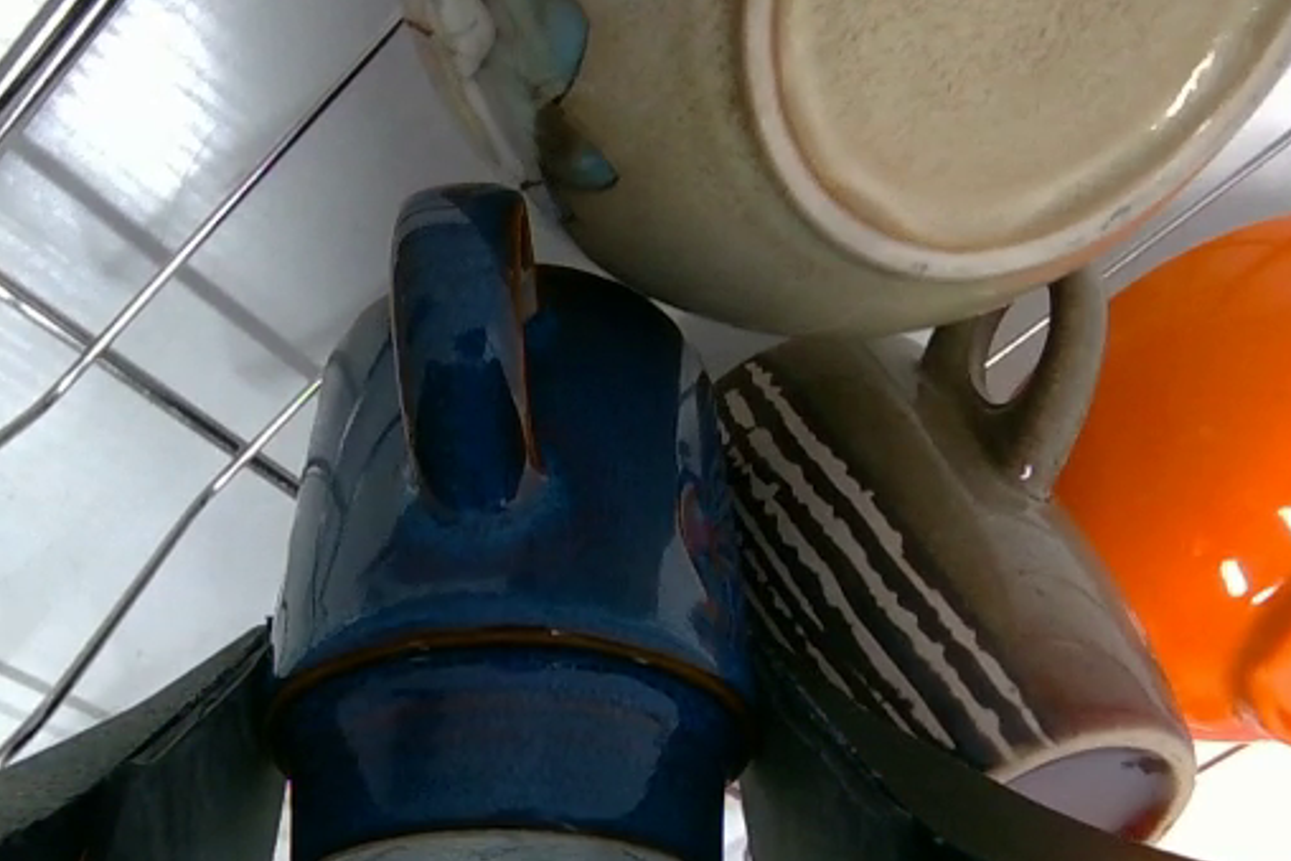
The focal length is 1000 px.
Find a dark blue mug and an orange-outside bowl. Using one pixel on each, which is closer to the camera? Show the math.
Dark blue mug: at (514, 664), depth ≈ 10.2 cm
Orange-outside bowl: at (1218, 476), depth ≈ 17.3 cm
Comparison: 10.2 < 17.3
Closer to the camera: dark blue mug
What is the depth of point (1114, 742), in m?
0.118
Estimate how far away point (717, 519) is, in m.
0.125
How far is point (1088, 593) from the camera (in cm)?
13.0
